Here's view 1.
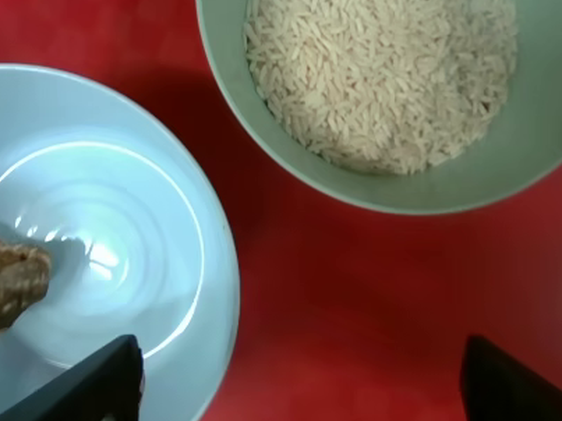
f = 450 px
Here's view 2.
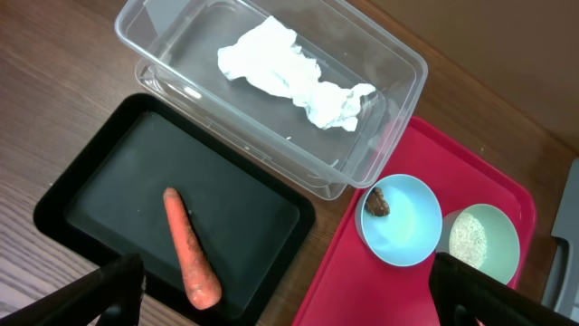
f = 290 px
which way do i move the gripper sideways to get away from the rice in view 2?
left
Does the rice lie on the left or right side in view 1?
right
